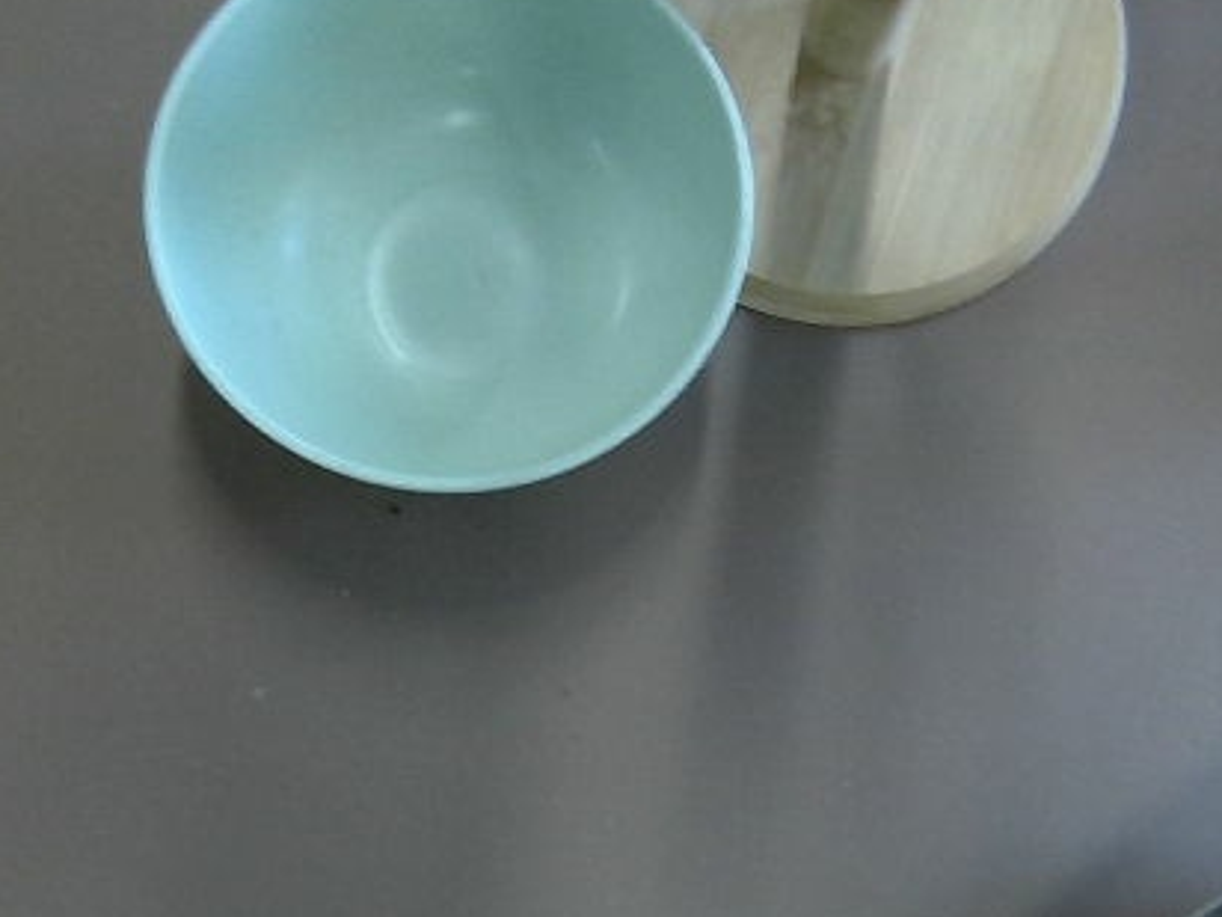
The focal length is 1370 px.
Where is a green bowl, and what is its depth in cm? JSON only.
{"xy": [449, 206], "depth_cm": 39.6}
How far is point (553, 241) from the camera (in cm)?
39.5
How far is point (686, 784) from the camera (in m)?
0.380
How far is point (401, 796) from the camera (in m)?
0.379
